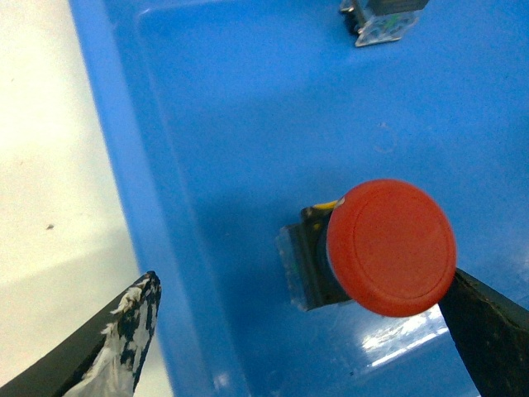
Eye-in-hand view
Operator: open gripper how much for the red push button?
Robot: 0.037m
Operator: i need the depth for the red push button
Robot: 0.090m
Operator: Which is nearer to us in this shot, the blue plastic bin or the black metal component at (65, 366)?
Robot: the black metal component
